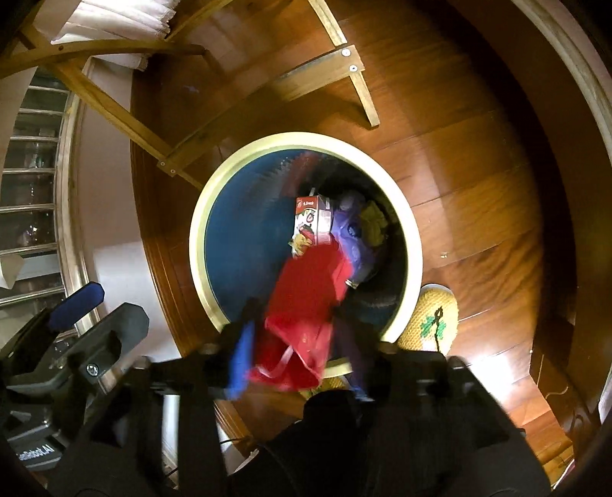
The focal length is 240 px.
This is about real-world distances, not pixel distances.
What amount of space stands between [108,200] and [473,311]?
0.961m

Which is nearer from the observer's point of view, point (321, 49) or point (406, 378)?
point (406, 378)

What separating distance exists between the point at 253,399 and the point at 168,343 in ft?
1.016

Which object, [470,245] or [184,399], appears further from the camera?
[470,245]

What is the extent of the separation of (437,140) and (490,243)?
228 mm

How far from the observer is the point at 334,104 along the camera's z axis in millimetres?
439

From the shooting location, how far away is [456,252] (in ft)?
1.258

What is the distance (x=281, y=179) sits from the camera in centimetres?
29.5

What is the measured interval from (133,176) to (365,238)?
72.2cm

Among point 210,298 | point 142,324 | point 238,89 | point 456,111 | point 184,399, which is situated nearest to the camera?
point 184,399

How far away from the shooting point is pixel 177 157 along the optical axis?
0.398m

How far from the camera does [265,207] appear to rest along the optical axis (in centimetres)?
32.7

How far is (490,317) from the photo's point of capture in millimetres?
359

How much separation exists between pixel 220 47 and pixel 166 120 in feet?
1.106

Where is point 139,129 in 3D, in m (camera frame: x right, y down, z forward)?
(-0.314, -0.218, 0.331)

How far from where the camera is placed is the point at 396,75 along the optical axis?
38.0cm

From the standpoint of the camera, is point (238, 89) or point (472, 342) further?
point (238, 89)

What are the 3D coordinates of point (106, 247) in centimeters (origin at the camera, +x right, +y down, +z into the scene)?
(-52.8, 1.4, 47.0)

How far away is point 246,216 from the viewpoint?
30.7cm

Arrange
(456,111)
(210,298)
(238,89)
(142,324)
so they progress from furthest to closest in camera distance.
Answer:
(238,89)
(456,111)
(210,298)
(142,324)

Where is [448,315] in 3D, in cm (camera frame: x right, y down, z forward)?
(25.2, 12.6, 33.8)

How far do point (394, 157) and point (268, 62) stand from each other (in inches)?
17.25

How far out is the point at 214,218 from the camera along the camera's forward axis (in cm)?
25.9
